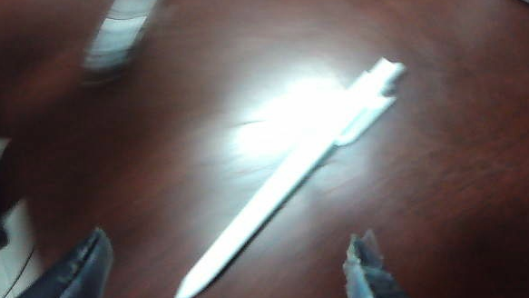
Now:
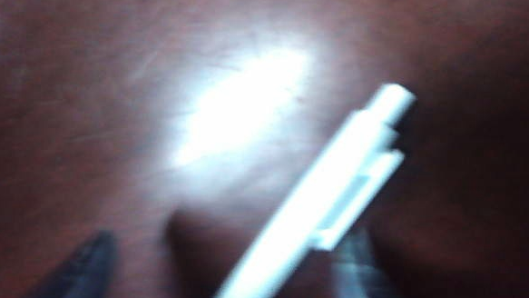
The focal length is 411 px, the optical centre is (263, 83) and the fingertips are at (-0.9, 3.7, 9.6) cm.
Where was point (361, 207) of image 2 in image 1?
[364, 126]
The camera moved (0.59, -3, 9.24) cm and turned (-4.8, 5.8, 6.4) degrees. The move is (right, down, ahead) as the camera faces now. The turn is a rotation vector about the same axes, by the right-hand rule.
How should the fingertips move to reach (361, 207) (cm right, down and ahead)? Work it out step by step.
Match in image 1: (364, 126)
Lens distortion: small
Corrected for the turn = (364, 126) rotated by (4.8, -5.8, -6.4) degrees = (323, 82)
Shift in y = 82 - 207 = -125 px
Pixels from centre = 82 - 83 = -1 px
Depth = (focal length * move down - pixels from centre * move ahead) / shift = (411 * (-3) - (-1) * 9.24) / (-125) = (-1233 - (-9.24)) / (-125) = -1223.76 / (-125) = 9.8 cm
Right of the camera = (x - centre x) * depth / focal length = (361 - 263) * 9.8 / 411 = 2.3 cm
Down from the camera = (y - centre y) * depth / focal length = (207 - 83) * 9.8 / 411 = 3.0 cm
From the fingertips = (right, down, depth) - fingertips = (2.3, 3.0, 9.8) - (-0.9, 3.7, 9.6) = (3.2, -0.7, 0.2) cm
Between the fingers? maybe
